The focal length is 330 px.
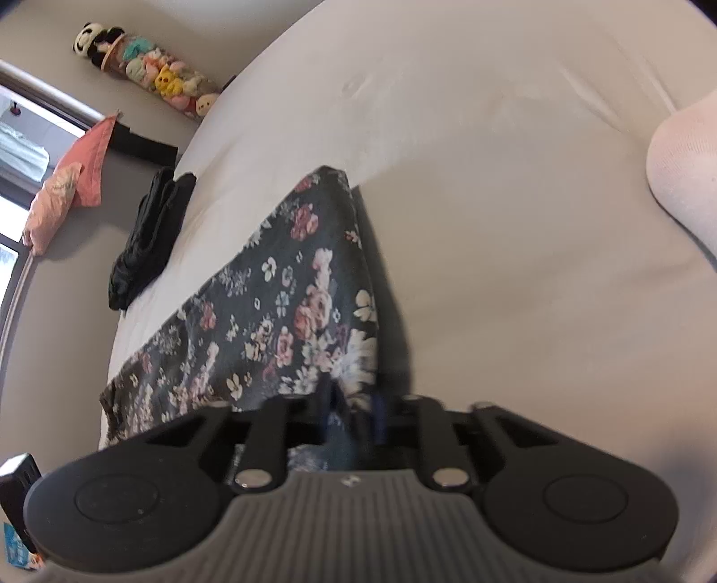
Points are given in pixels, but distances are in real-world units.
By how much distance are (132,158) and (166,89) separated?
1.631 feet

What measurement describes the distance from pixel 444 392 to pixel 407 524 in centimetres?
11.5

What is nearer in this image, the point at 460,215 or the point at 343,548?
the point at 343,548

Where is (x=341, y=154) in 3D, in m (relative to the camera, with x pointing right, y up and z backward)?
(-0.012, 0.129, -0.287)

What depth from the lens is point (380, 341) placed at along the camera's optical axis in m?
0.19

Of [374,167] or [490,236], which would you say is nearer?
[490,236]

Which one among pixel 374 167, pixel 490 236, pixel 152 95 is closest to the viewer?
pixel 490 236

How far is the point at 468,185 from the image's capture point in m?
0.19

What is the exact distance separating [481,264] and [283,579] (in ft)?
0.53

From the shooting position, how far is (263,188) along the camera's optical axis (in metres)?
0.36

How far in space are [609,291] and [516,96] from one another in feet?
0.50

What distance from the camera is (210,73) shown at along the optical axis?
5.442 ft

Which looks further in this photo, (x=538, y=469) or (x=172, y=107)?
(x=172, y=107)

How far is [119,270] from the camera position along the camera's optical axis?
1.714 ft

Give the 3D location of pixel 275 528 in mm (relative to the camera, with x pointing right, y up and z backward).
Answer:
(-13, -37, -43)

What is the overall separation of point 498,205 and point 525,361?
8.7 centimetres

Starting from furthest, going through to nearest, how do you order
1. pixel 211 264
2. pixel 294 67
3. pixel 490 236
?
pixel 294 67 > pixel 211 264 > pixel 490 236

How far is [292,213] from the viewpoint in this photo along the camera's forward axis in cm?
21.6

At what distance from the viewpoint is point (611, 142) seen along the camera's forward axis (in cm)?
13.2

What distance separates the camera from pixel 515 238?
0.16m

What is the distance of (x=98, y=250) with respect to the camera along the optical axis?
4.087 ft

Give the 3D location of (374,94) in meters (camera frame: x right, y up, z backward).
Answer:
(0.021, 0.201, -0.294)

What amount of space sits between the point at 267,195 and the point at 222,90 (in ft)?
6.57
